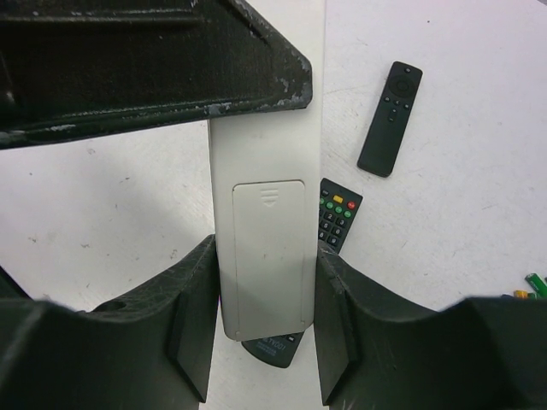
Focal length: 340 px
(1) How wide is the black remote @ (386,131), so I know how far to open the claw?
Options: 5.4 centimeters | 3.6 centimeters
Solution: 3.6 centimeters
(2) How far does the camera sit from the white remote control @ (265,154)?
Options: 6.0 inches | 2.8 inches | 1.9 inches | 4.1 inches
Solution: 4.1 inches
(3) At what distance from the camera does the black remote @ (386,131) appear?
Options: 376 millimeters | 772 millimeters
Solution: 376 millimeters
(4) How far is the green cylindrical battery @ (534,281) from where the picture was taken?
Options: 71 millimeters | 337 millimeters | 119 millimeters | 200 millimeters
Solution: 337 millimeters
